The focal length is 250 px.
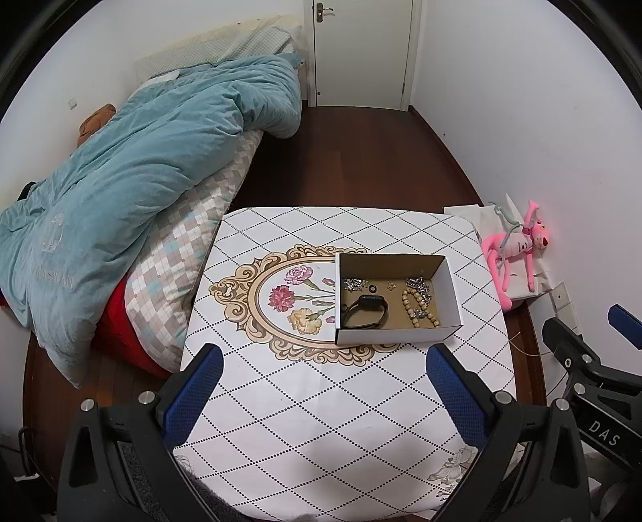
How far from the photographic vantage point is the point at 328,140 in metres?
1.510

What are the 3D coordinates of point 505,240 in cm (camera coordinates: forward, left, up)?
(70.9, -65.7, 11.8)

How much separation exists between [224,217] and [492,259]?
2.757 feet

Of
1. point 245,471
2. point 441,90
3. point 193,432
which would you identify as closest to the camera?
point 245,471

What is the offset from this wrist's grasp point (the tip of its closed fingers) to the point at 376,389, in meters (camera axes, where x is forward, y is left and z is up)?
(0.192, -0.077, -0.133)

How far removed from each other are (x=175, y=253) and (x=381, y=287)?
39.6 cm

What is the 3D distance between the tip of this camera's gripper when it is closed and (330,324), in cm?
25.2

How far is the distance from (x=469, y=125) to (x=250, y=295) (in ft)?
4.734

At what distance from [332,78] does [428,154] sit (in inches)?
43.33

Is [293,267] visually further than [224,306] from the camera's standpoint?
Yes

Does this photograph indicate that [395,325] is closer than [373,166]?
Yes

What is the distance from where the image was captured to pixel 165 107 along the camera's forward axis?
72.1 cm

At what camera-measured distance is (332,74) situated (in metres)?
1.606

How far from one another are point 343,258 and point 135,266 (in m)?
0.398

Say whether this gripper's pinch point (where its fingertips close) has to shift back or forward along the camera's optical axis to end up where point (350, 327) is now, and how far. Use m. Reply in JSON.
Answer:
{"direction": "forward", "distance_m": 0.233}

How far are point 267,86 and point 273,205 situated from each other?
0.601 metres

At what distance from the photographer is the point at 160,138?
0.395 m

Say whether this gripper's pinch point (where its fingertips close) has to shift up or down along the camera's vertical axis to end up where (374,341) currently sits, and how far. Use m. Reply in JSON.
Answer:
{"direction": "down", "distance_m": 0.064}

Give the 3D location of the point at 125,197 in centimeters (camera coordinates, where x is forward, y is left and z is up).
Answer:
(33.0, 36.6, 14.0)

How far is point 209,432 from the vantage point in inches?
11.08

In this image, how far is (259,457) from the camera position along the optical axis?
0.268 metres

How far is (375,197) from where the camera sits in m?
1.197

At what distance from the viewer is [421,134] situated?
5.321ft

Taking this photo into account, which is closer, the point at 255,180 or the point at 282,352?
the point at 282,352

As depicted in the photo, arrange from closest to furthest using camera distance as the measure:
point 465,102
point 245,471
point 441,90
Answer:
point 245,471 < point 465,102 < point 441,90

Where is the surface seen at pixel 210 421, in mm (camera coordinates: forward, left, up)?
(291, 170, -222)

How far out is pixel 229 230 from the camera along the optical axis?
0.485 metres
